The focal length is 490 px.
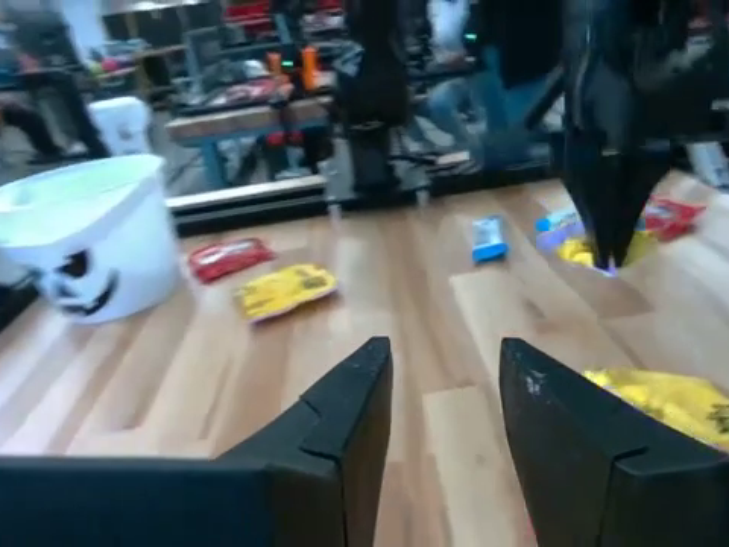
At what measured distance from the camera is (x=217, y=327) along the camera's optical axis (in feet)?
1.37

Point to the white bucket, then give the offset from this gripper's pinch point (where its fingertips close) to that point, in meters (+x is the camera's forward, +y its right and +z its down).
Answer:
[81, 233], offset (0.299, -0.243, -0.052)

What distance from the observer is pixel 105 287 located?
1.441 ft

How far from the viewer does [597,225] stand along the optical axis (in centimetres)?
30.7

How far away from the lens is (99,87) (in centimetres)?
473.6

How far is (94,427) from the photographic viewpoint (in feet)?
1.08

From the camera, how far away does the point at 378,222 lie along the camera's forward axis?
1.855 ft

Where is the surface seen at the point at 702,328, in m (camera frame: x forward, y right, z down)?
(0.307, 0.224, 0.037)

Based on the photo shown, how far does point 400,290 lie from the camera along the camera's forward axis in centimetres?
42.0

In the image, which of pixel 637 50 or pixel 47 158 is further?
pixel 47 158

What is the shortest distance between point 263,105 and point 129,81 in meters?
3.86

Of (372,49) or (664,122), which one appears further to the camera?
(372,49)

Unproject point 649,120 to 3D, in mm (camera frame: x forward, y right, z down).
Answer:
(243, 148, -79)

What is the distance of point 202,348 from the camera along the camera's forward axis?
1.285 feet

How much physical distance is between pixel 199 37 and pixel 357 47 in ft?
12.33

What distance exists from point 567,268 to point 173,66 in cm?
515.5

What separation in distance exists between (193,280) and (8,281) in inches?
6.94

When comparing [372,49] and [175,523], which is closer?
[175,523]
